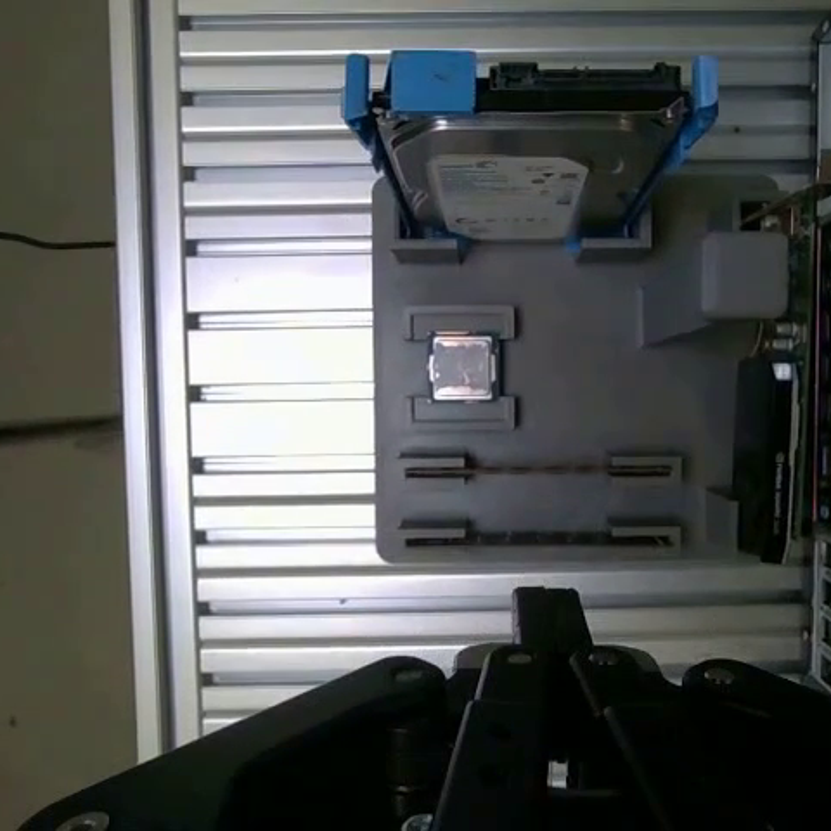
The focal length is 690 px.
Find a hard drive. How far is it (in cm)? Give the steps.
Position in the image: (521, 151)
Endpoints: (365, 143), (688, 150)
Size in pixels = √((688 − 365)² + (150 − 143)²) = 323 px
Real size ≈ 11.2 cm
Depth = focal length × real size / size in pixels = 690 × 11.2 / 323 = 23.9 cm
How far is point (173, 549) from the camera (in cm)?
37.3
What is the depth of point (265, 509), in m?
0.374
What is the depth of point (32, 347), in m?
1.171
